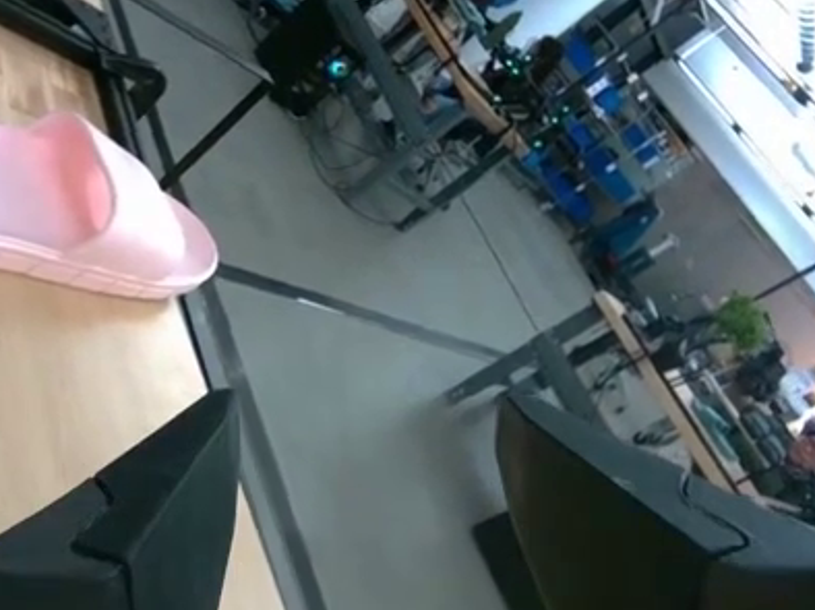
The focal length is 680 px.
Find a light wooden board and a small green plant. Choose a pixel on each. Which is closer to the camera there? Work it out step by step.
Light wooden board: at (32, 371), depth ~ 34.1 cm
Small green plant: at (741, 317), depth ~ 245.8 cm
Depths: 34.1 < 245.8
Closer to the camera: light wooden board
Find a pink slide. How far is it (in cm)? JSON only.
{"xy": [32, 201], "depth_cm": 37.1}
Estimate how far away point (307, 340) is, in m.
2.480
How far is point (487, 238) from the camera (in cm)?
509.8
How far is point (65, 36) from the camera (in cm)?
59.9
